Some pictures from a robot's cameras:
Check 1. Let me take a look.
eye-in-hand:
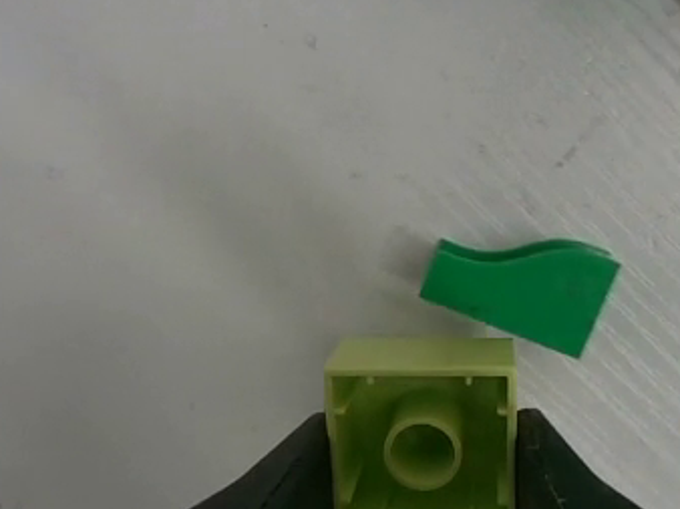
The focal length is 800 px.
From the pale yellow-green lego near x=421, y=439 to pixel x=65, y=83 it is 9.8 centimeters.
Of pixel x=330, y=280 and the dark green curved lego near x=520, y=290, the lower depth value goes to the dark green curved lego near x=520, y=290.
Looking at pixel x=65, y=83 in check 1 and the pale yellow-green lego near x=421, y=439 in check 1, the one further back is pixel x=65, y=83 in check 1.
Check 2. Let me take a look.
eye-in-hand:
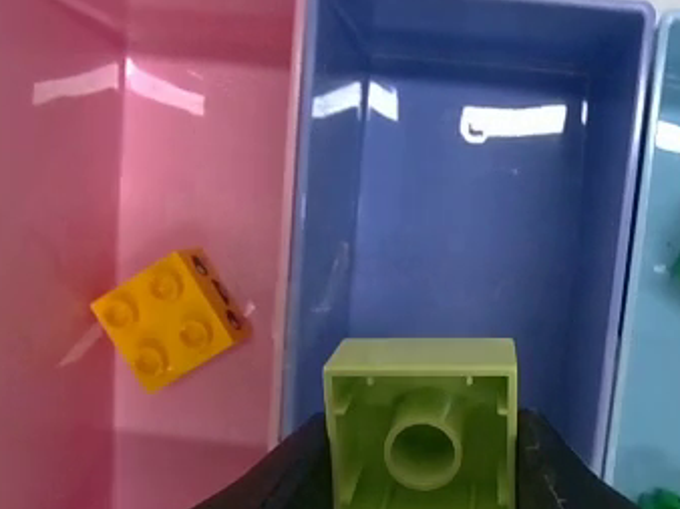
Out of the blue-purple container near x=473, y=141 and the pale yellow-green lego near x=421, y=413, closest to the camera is the pale yellow-green lego.
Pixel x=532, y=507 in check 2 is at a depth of 11.3 centimeters.
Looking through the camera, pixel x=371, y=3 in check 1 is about 15.2 centimeters away.
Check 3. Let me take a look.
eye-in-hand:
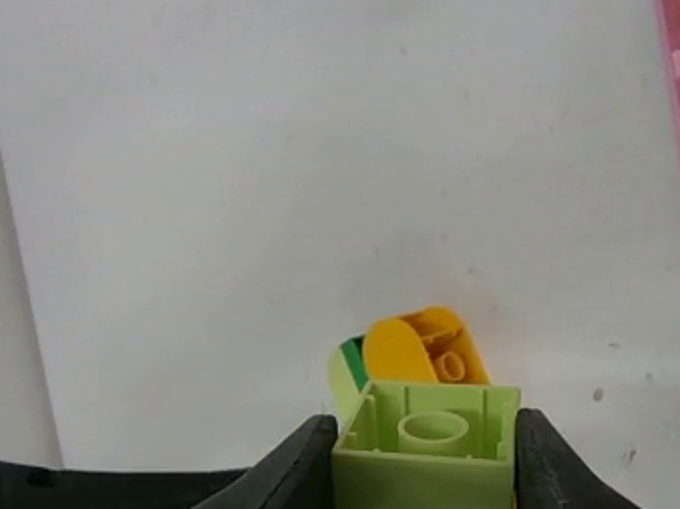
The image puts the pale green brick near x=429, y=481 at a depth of 13.4 centimeters.
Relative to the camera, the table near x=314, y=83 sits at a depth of 41.0 centimeters.
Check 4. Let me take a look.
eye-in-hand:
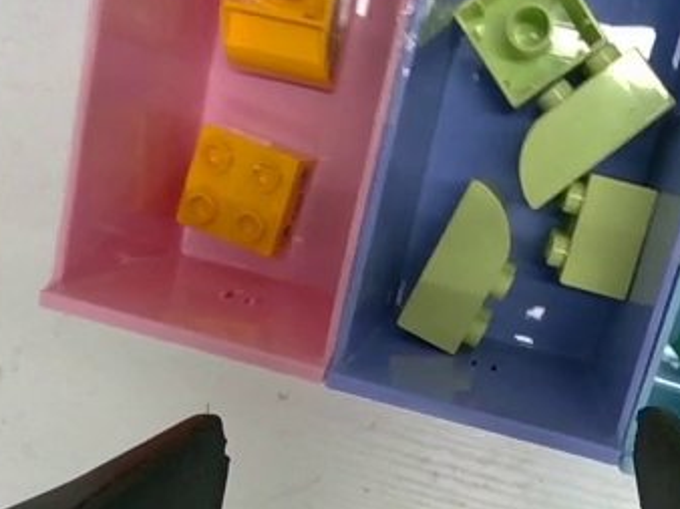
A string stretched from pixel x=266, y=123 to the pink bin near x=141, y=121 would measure 4.6 centimeters.
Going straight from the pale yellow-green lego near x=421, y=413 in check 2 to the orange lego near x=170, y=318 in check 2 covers 13.0 centimeters.
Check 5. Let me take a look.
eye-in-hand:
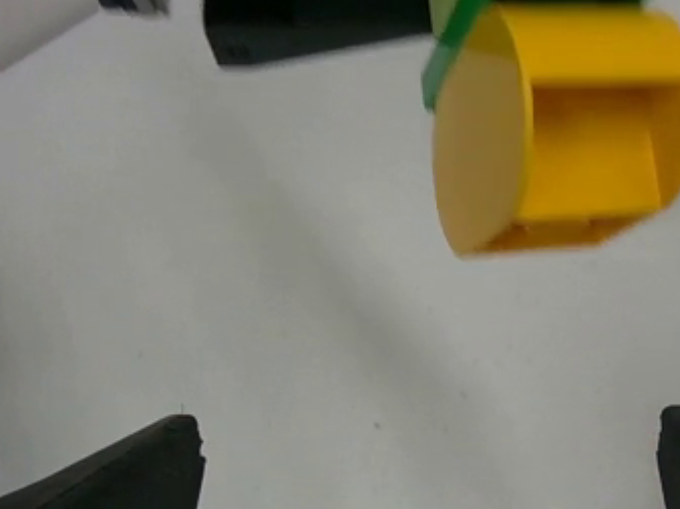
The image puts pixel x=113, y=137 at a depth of 61.4 centimeters.
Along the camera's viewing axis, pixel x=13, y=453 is 49.5 centimeters out.
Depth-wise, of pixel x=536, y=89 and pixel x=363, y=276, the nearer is pixel x=536, y=89.
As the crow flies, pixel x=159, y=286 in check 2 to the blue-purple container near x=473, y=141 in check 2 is 10.1 centimeters.
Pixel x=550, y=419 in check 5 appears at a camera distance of 38.9 centimeters.
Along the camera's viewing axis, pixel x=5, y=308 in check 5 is 56.1 centimeters out.
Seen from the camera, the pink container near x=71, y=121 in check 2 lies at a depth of 22.9 centimeters.
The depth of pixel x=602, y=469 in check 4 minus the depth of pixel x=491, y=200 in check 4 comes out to 3.7 centimeters.
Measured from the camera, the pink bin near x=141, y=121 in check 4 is 23.1 centimeters away.
